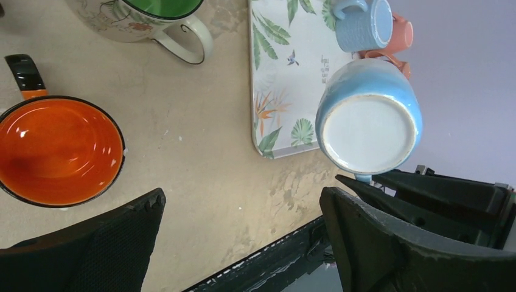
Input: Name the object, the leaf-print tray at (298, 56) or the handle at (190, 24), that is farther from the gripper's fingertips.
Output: The leaf-print tray.
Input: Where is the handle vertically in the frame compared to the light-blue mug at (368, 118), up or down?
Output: Up.
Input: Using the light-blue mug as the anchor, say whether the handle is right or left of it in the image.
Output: Left.
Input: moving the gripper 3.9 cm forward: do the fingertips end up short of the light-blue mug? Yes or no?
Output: Yes.
